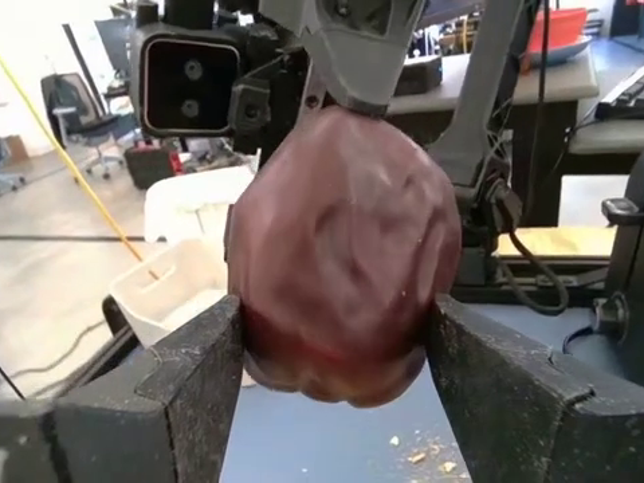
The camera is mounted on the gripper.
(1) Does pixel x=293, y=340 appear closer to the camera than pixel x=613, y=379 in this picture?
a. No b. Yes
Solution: a
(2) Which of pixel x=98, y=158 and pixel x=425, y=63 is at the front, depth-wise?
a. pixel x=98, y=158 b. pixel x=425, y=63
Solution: b
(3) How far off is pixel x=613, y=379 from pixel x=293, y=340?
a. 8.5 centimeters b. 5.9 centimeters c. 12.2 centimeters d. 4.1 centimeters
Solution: b
